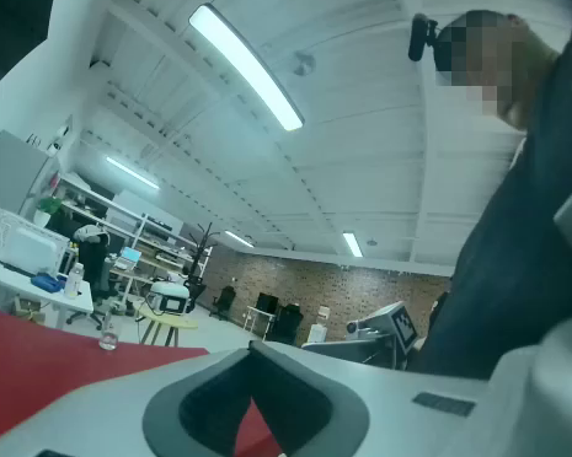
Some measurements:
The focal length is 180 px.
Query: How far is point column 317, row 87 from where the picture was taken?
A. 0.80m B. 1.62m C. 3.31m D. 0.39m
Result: B. 1.62m
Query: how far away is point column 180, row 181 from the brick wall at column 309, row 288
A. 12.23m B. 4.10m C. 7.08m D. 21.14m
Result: B. 4.10m
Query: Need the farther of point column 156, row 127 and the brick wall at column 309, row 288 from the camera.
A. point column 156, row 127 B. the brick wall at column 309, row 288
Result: B. the brick wall at column 309, row 288
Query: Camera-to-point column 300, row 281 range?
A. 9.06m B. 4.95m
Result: B. 4.95m
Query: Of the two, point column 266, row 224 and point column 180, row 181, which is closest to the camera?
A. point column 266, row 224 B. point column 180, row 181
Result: B. point column 180, row 181
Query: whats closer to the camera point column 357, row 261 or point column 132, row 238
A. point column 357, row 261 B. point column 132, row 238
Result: B. point column 132, row 238
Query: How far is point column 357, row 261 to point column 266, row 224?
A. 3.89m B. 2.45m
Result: B. 2.45m
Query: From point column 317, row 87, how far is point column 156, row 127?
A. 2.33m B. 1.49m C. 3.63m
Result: A. 2.33m
